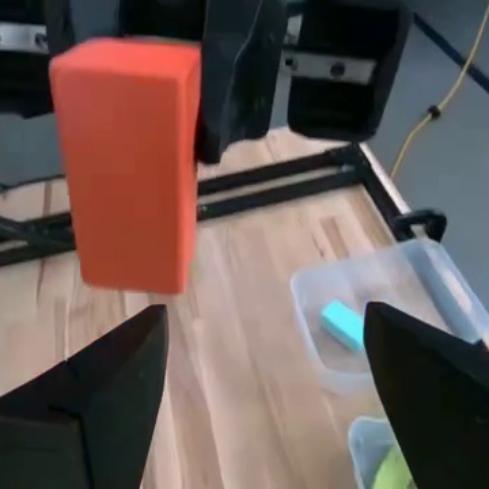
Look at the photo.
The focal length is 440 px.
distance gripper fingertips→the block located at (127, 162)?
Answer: 0.057 metres
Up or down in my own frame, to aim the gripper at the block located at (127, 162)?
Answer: up
